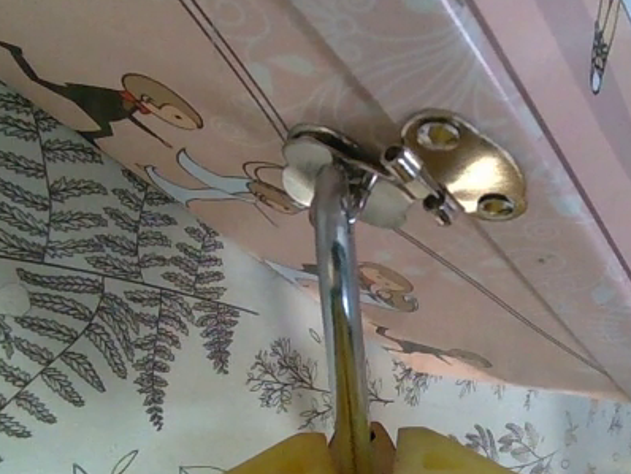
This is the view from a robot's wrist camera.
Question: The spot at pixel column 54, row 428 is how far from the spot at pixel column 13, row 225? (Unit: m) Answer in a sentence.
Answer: The distance from the spot at pixel column 13, row 225 to the spot at pixel column 54, row 428 is 0.038 metres.

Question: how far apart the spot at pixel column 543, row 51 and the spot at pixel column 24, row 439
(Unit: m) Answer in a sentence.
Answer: As the crow flies, the spot at pixel column 543, row 51 to the spot at pixel column 24, row 439 is 0.106 metres.

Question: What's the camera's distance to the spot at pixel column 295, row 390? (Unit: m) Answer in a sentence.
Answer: The scene depth at the spot at pixel column 295, row 390 is 0.161 metres.

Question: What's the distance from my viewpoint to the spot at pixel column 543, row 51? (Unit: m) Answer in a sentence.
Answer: The spot at pixel column 543, row 51 lies at roughly 0.073 metres from the camera.

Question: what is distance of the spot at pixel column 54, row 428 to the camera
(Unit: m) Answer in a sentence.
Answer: The spot at pixel column 54, row 428 is at a depth of 0.116 metres.

